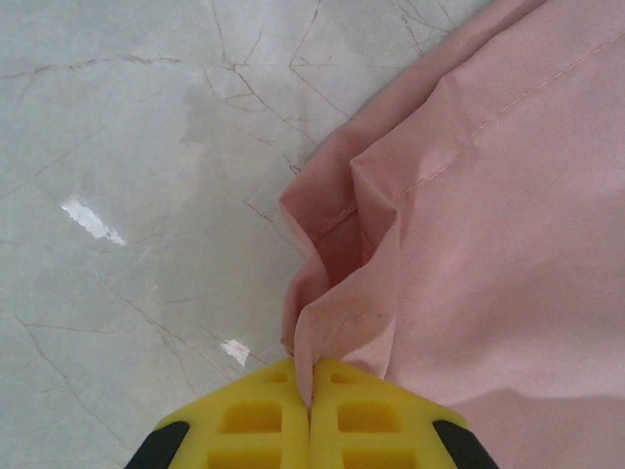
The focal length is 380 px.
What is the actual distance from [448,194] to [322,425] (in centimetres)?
6.8

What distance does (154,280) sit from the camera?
0.099 metres

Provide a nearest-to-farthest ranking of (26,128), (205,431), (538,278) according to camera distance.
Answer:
(205,431)
(26,128)
(538,278)

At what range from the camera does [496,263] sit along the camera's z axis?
111mm

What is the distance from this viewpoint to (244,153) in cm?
9.4

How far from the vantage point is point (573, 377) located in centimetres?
12.1

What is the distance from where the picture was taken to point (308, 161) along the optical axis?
0.097 metres

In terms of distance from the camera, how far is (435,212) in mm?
103

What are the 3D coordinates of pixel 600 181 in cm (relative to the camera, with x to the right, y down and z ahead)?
(8.4, -1.6, 10.8)

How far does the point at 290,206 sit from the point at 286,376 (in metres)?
0.041

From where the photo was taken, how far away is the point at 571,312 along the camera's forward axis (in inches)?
4.60

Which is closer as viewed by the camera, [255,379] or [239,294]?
[255,379]

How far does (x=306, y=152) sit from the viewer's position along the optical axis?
9.6cm

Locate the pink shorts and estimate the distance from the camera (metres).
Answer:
(488, 244), 0.109 metres

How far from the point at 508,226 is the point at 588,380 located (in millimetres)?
61

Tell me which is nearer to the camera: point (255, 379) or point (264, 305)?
point (255, 379)

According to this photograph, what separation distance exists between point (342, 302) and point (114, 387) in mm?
68

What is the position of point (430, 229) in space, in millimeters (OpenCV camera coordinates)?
(33, -2, 104)
